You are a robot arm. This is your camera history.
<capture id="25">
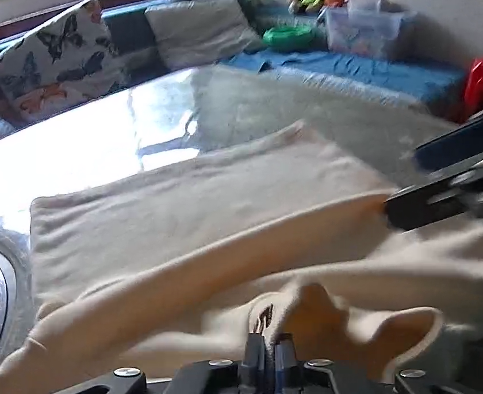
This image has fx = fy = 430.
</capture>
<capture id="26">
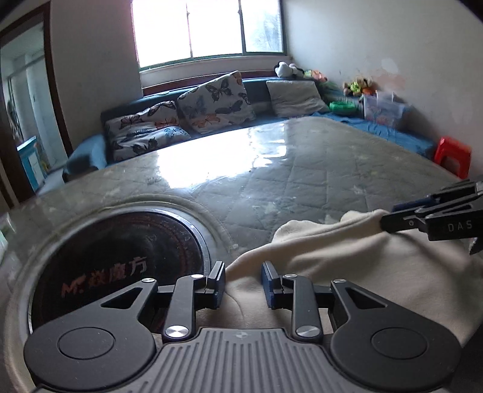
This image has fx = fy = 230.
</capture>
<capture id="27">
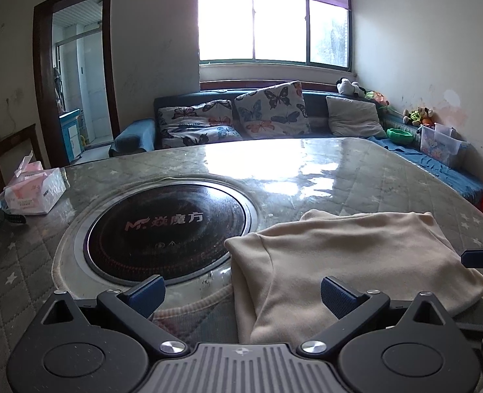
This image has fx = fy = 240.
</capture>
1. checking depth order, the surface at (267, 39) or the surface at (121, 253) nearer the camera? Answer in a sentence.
In the comparison between the surface at (267, 39) and the surface at (121, 253), the closer to the camera is the surface at (121, 253).
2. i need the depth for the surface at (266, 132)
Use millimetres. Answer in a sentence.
The surface at (266, 132) appears at a camera distance of 1972 mm.
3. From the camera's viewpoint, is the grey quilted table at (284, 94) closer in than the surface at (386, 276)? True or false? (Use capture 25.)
False.
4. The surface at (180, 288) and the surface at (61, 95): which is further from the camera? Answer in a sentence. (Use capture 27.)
Depth comparison of the surface at (180, 288) and the surface at (61, 95): the farther is the surface at (61, 95).
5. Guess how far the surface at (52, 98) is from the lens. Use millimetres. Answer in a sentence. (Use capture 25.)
The surface at (52, 98) appears at a camera distance of 1810 mm.
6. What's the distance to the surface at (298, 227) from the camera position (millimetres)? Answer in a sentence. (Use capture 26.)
From where the picture was taken, the surface at (298, 227) is about 198 mm away.
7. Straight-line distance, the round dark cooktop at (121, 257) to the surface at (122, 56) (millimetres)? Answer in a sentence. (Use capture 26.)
The actual distance between the round dark cooktop at (121, 257) and the surface at (122, 56) is close to 2029 mm.
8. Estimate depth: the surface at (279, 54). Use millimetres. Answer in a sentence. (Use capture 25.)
The z-distance from the camera to the surface at (279, 54) is 2170 mm.
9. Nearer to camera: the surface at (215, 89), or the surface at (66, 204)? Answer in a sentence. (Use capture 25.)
Checking the surface at (215, 89) against the surface at (66, 204), the one with less depth is the surface at (66, 204).
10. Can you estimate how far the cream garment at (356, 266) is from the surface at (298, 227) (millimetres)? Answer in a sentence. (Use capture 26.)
The actual distance between the surface at (298, 227) and the cream garment at (356, 266) is close to 63 mm.
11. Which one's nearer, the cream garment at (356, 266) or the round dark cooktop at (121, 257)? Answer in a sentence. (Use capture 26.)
Of the round dark cooktop at (121, 257) and the cream garment at (356, 266), the one nearer the lens is the cream garment.
